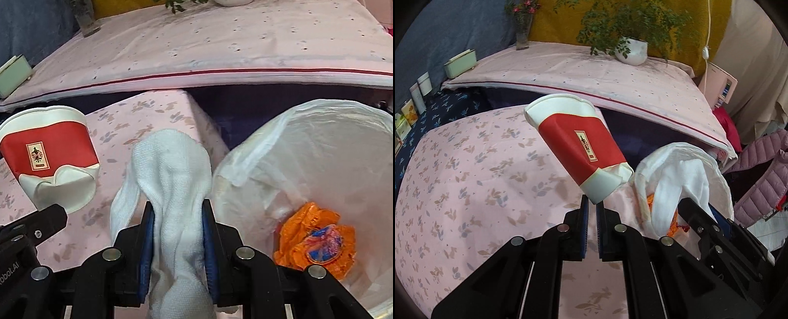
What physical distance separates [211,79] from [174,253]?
1.107ft

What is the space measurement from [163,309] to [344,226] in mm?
344

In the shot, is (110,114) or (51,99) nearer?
(110,114)

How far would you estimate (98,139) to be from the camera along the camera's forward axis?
386mm

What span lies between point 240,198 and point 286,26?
15.51 inches

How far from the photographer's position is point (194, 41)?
1.572 ft

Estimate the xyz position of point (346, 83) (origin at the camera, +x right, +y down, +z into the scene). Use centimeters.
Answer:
(22.9, -11.1, 29.6)

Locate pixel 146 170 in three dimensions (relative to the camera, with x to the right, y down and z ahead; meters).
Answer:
(-0.025, 0.005, 0.117)

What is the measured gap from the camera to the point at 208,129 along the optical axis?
1.621ft

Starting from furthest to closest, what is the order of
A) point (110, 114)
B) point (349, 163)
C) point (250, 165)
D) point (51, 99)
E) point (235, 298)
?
point (51, 99) > point (110, 114) > point (349, 163) > point (250, 165) > point (235, 298)

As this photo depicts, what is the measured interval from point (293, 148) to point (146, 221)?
0.842ft

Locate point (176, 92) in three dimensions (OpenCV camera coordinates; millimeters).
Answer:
(-36, -124, 424)

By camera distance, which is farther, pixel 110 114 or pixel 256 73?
pixel 110 114

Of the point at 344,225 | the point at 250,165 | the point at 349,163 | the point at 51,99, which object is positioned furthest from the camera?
the point at 51,99

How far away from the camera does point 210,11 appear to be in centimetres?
62.7

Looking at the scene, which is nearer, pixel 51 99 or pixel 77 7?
pixel 51 99

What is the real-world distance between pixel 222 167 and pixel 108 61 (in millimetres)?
456

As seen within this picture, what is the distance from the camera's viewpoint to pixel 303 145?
0.988 feet

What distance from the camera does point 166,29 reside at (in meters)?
0.597

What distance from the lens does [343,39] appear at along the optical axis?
33.8cm

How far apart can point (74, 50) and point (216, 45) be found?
727 millimetres

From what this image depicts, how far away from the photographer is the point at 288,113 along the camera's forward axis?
0.270 meters

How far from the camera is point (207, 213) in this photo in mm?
105
